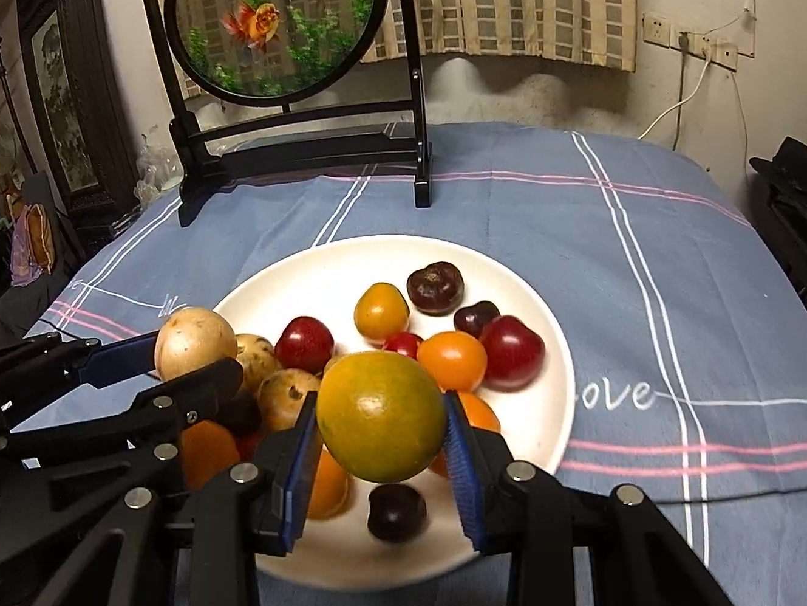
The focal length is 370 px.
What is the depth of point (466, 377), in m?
0.19
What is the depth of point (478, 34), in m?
0.72
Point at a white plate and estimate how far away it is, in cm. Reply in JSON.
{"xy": [323, 281], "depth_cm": 30.4}
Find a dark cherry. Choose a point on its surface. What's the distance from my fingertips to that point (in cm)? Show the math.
Where the fingertips would meet: pixel (387, 410), depth ≈ 12.9 cm
Dark cherry: pixel (435, 290), depth ≈ 26.4 cm
Forward = object depth - fingertip depth = 26.4 - 12.9 = 13.5 cm
Right of the fingertips ≈ 3.5 cm
Down from the fingertips ≈ -4.8 cm
Distance = sqrt(forward^2 + right^2 + down^2) = sqrt(13.5^2 + 3.5^2 + (-4.8)^2) = 14.7 cm
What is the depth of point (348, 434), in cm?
9.6
